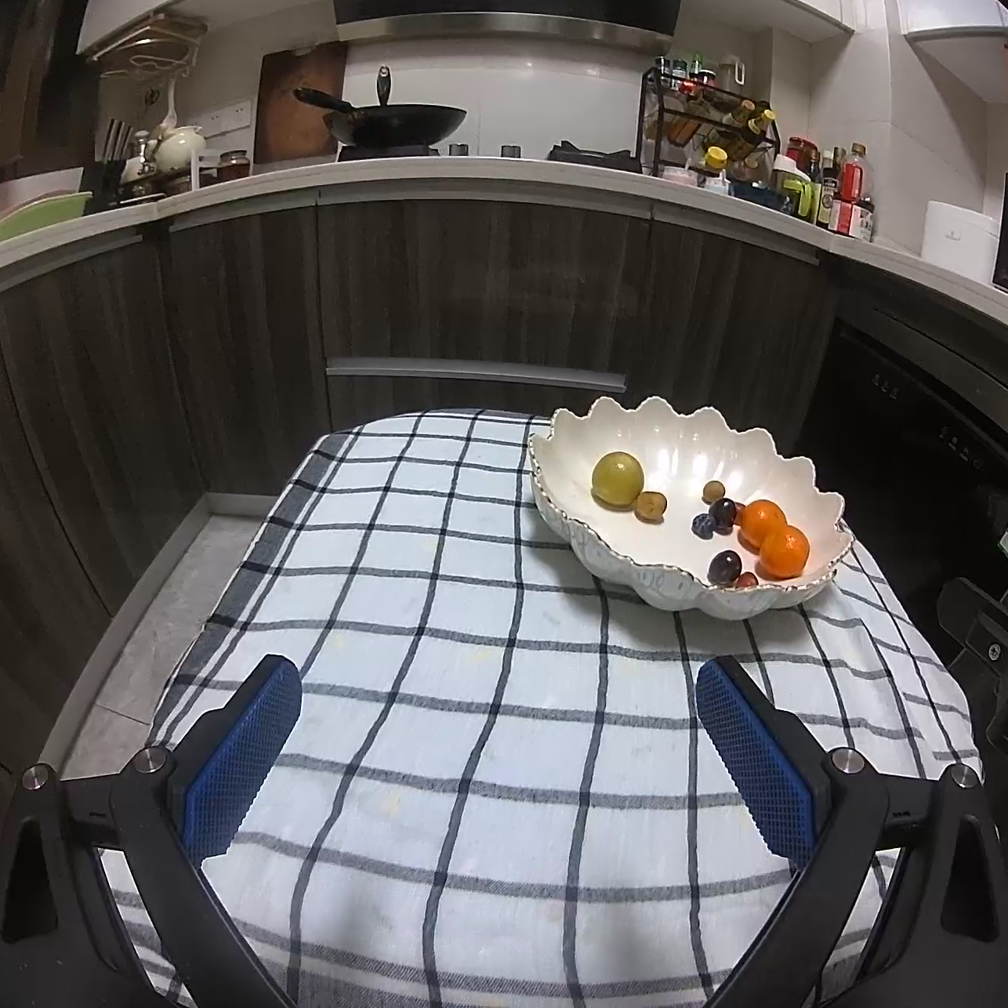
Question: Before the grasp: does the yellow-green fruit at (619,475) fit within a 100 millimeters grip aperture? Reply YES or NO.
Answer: YES

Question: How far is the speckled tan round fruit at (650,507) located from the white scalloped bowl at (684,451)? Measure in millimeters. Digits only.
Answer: 115

